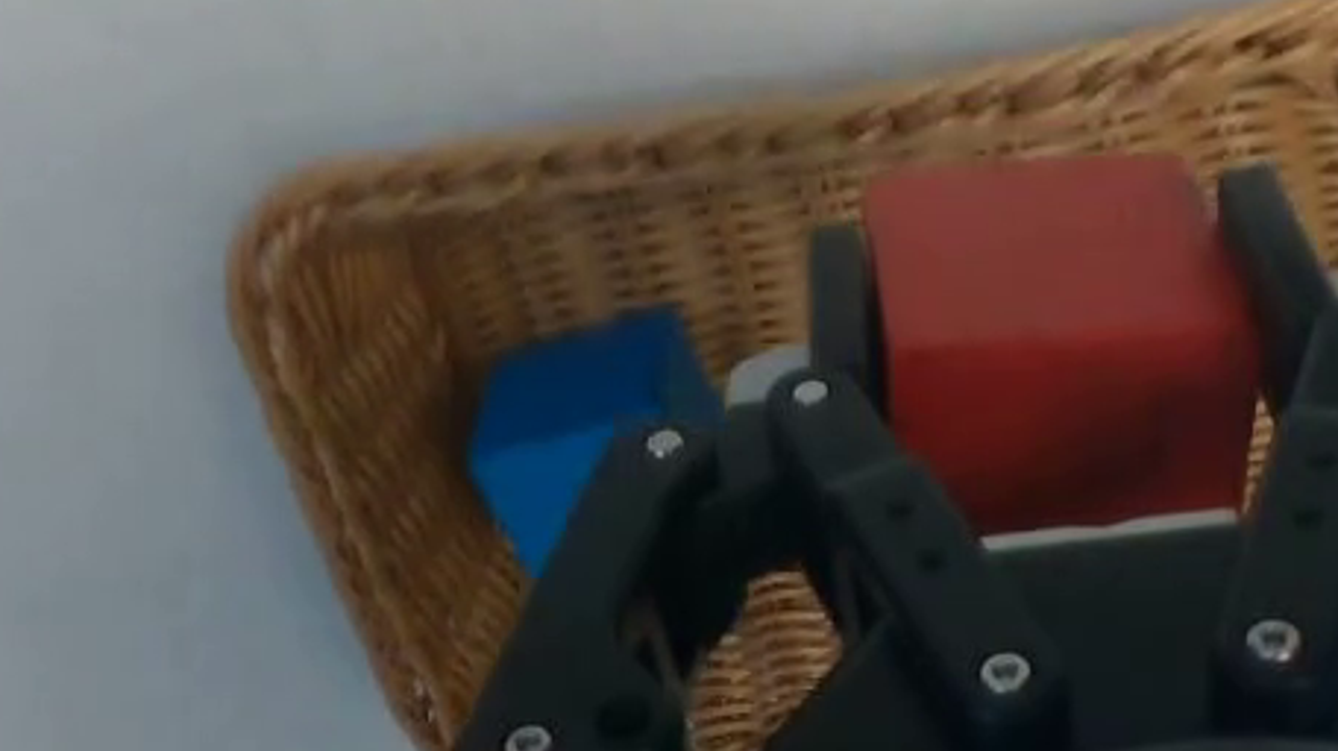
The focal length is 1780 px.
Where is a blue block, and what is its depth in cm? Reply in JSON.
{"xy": [576, 441], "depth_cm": 41.2}
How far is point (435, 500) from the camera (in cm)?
46.0
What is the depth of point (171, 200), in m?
0.448
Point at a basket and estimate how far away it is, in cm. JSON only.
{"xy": [330, 400], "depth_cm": 41.6}
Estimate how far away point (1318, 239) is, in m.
0.441
